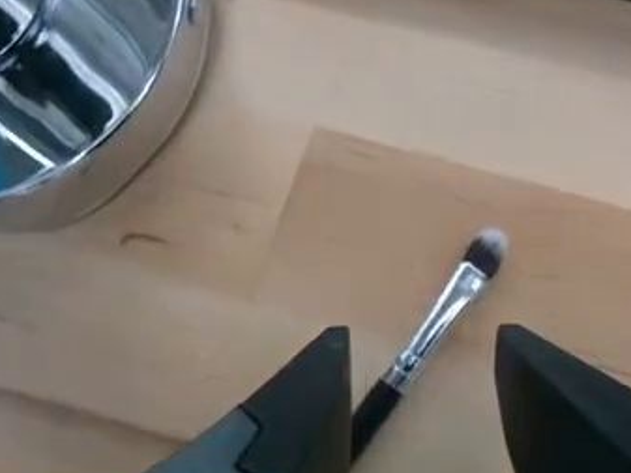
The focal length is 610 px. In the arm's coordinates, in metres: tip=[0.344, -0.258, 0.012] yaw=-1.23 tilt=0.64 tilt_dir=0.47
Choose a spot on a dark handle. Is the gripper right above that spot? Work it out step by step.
Dark handle: pixel (382, 399)
Going straight down, the gripper lands at: (435, 360)
Error right in the image ≈ -0.010 m
Error up in the image ≈ -0.007 m
Image right, in the arm's axes = (cos(yaw), sin(yaw)) = (cos(-1.23), sin(-1.23)) = (0.334, -0.942)
Image up, in the arm's axes = (-sin(yaw), cos(yaw)) = (0.942, 0.334)
Move = error right * image right + error up * image up = -0.010 * (0.334, -0.942) + (-0.007) * (0.942, 0.334) = (-0.010, 0.007) m
New position = tip + move = (0.344, -0.258) + (-0.010, 0.007) = (0.334, -0.251) m
Length of the move = sqrt((-0.010)^2 + 0.007^2) = 0.012 m
Lined up (within 0.02 m)? 0.012 < 0.02, so yes
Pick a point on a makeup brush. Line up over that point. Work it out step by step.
Makeup brush: pixel (485, 251)
Going straight down, the gripper lands at: (435, 360)
Error right in the image ≈ 0.011 m
Error up in the image ≈ 0.022 m
Image right, in the arm's axes = (cos(yaw), sin(yaw)) = (cos(-1.23), sin(-1.23)) = (0.334, -0.942)
Image up, in the arm's axes = (-sin(yaw), cos(yaw)) = (0.942, 0.334)
Move = error right * image right + error up * image up = 0.011 * (0.334, -0.942) + 0.022 * (0.942, 0.334) = (0.024, -0.003) m
New position = tip + move = (0.344, -0.258) + (0.024, -0.003) = (0.368, -0.261) m
Length of the move = sqrt(0.024^2 + (-0.003)^2) = 0.024 m
Lined up already (within 0.02 m)? 0.024 >= 0.02, so no
